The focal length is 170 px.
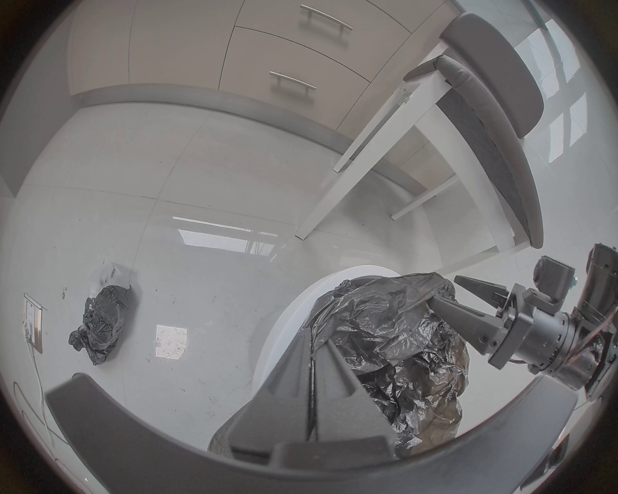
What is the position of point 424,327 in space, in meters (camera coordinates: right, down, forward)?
(0.083, 0.058, 0.098)

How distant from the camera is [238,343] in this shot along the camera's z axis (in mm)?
281

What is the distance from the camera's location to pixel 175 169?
0.341 meters

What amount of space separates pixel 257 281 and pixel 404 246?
0.609 metres

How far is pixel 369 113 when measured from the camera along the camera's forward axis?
0.486 m

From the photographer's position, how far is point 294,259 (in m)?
0.406

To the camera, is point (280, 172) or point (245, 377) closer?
point (245, 377)

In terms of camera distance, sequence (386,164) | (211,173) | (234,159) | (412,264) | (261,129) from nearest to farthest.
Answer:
(211,173)
(234,159)
(261,129)
(412,264)
(386,164)

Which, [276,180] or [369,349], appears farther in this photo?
[276,180]

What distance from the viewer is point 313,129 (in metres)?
0.604

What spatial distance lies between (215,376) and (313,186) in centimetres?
57.1

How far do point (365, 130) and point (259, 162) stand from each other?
35.9 centimetres

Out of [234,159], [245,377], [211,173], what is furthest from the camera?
[234,159]

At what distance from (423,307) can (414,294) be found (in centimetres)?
1.4

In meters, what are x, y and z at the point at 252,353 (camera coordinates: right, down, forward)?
(-0.112, 0.210, 0.283)

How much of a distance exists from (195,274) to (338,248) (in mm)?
373

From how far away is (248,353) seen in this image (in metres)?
0.280

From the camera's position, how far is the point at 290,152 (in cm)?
55.6

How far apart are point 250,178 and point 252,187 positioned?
35 millimetres

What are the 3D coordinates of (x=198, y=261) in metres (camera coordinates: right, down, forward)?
(-0.228, 0.031, 0.302)

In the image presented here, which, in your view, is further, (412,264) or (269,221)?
(412,264)

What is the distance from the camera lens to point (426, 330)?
0.319ft

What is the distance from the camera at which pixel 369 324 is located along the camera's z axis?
3.46 inches
